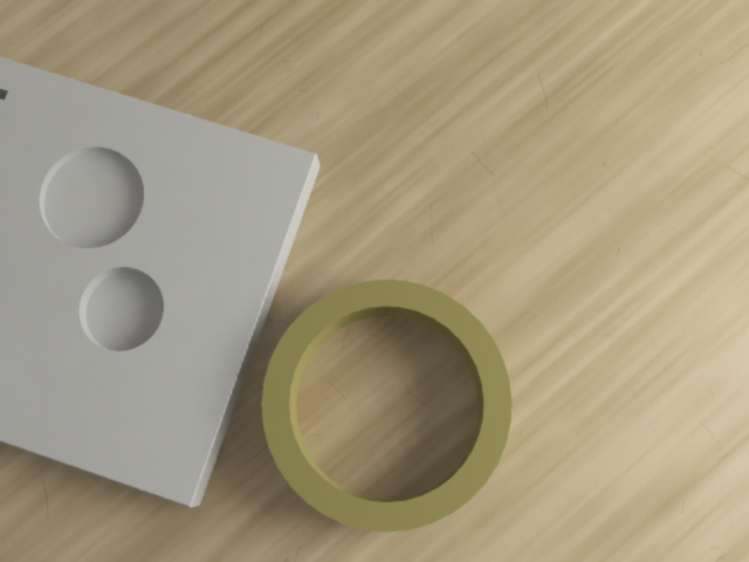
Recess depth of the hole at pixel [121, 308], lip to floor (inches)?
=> about 0.3 in
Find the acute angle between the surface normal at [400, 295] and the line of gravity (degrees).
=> about 0 deg
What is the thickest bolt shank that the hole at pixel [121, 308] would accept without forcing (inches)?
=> about 1.4 in
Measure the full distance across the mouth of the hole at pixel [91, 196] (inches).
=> about 1.8 in
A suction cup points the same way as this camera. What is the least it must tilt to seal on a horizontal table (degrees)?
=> about 11 deg
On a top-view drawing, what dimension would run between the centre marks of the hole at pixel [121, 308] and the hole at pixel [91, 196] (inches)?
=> about 2.0 in
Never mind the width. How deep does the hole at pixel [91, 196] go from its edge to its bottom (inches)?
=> about 0.2 in
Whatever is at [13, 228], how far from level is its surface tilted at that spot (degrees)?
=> about 0 deg
